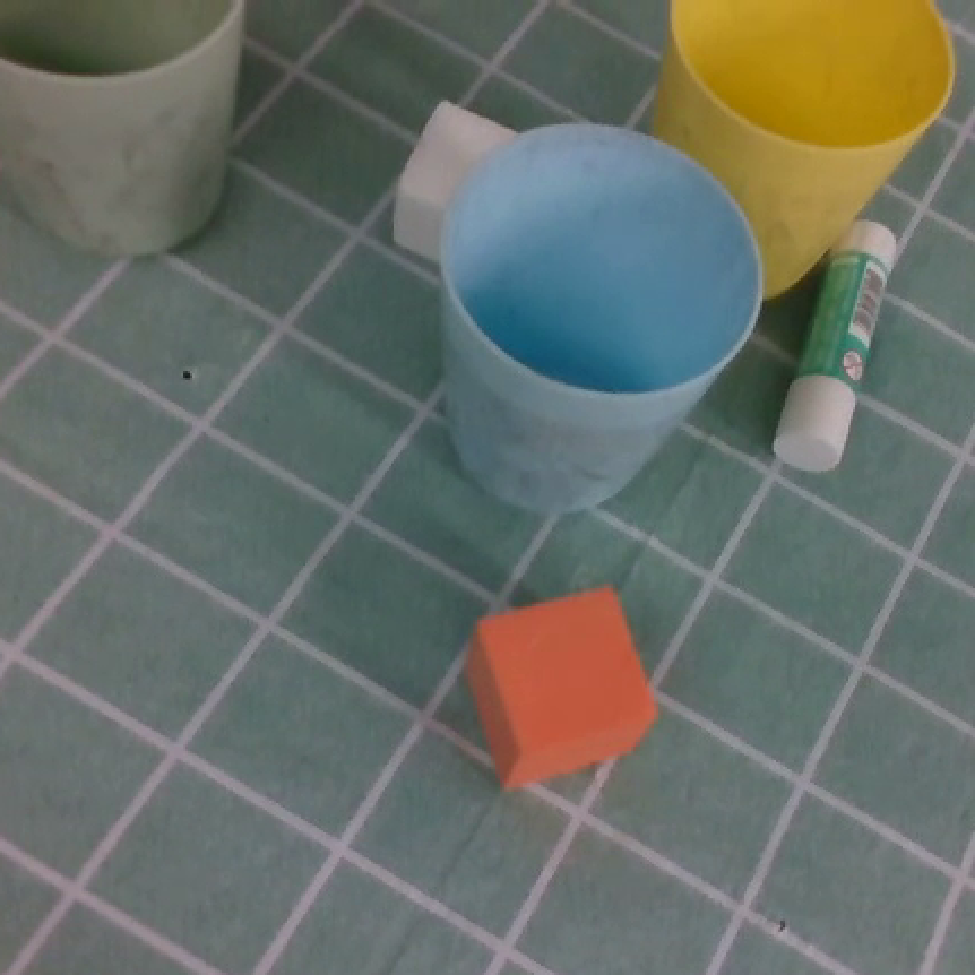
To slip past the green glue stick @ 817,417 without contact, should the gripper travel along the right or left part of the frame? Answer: Left.
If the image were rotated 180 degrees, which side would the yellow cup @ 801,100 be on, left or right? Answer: Left.
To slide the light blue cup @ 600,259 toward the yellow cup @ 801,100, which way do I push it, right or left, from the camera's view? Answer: Right.
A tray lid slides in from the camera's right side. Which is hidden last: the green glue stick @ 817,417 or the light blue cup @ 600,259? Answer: The light blue cup.
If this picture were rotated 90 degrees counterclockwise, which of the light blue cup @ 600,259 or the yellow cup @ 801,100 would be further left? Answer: The yellow cup.
